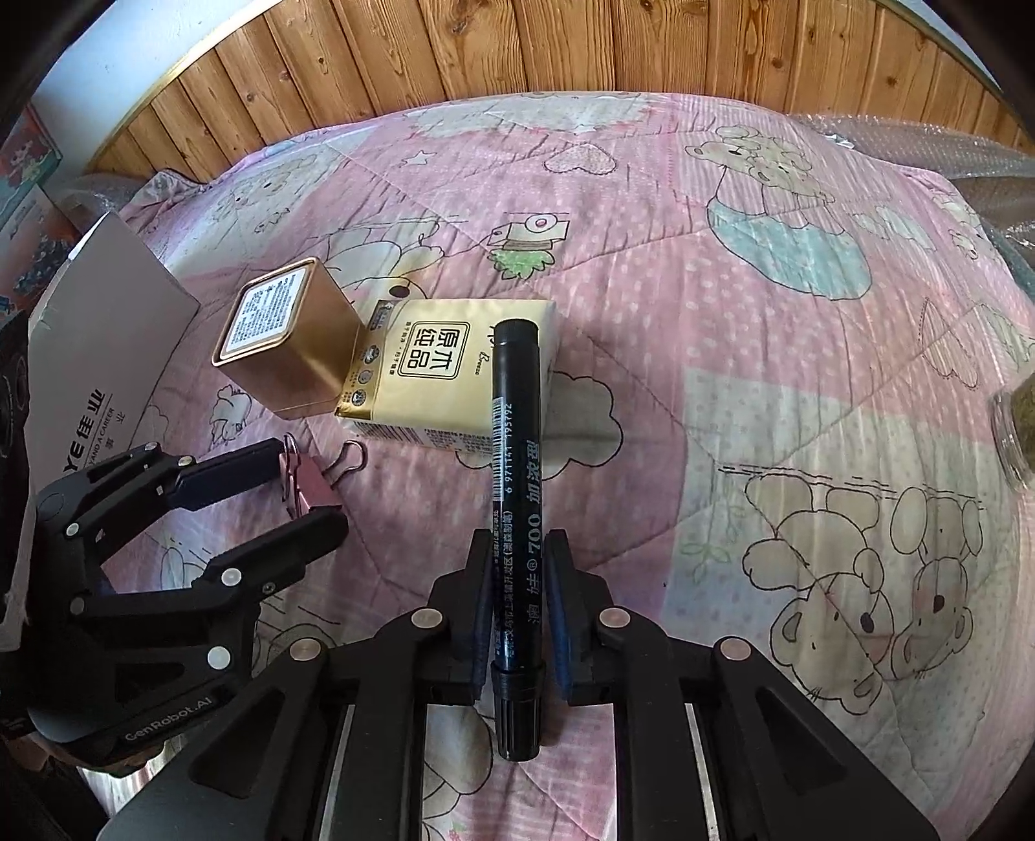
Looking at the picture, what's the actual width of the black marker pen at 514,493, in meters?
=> 0.014 m.
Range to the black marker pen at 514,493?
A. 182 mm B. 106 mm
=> B
